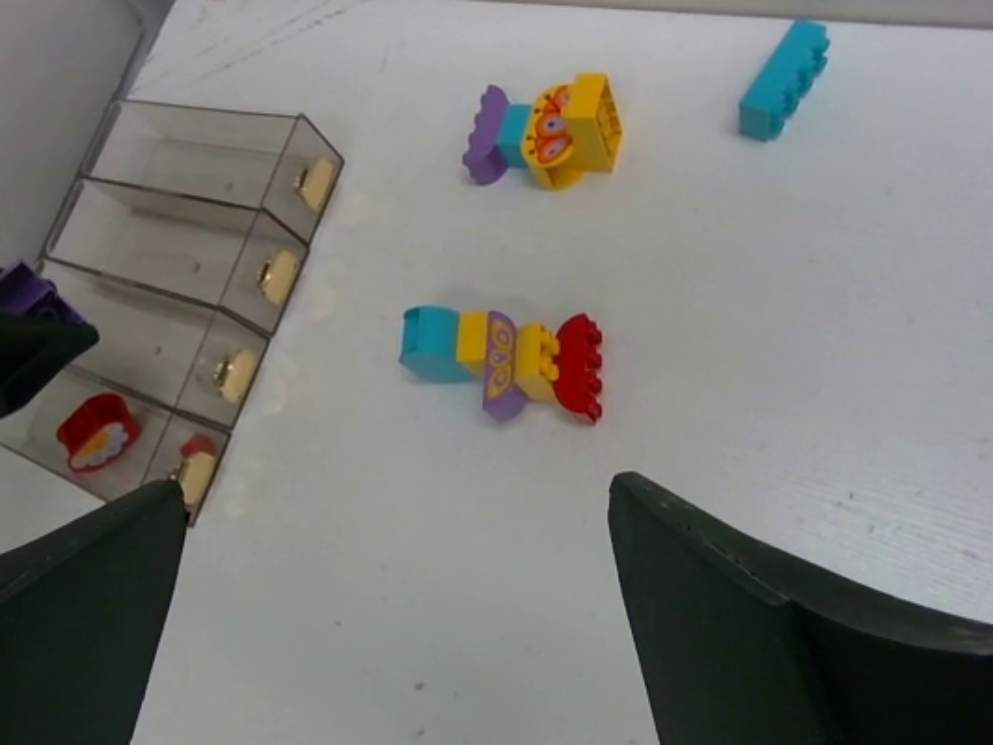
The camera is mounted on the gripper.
Which horizontal side of the robot's hand does the purple lego seen at <485, 162> occupy in the photo?
Answer: right
Tell me: right or left, which direction moves the gripper away from the red lego seen at <576, 390>?
Answer: left
Does the gripper lie to the left of the cyan-teal lego seen at <796, 64>?
Answer: yes
In image coordinates, must the purple lego seen at <485, 162> move up or down to reach the red lego seen at <576, 390>?
Answer: down
Moving forward 0.4 m, would the gripper's fingertips stop short of the red lego seen at <576, 390>?
Answer: no
